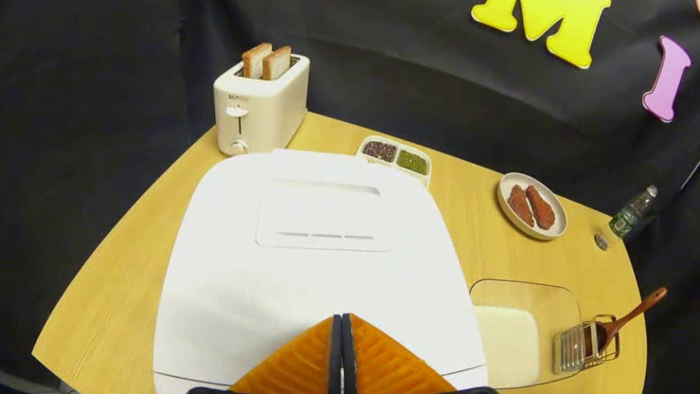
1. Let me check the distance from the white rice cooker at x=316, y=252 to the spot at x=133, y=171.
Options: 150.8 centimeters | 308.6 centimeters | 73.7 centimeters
73.7 centimeters
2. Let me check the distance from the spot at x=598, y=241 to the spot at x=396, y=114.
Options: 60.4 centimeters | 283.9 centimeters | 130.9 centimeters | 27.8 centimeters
60.4 centimeters
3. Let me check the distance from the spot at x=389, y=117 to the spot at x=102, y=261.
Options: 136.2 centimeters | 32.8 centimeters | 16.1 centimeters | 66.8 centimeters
66.8 centimeters
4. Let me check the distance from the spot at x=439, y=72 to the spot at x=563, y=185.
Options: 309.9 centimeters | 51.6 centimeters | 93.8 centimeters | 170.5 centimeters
51.6 centimeters
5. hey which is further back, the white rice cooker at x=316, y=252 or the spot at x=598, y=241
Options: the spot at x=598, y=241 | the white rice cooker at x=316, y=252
the spot at x=598, y=241
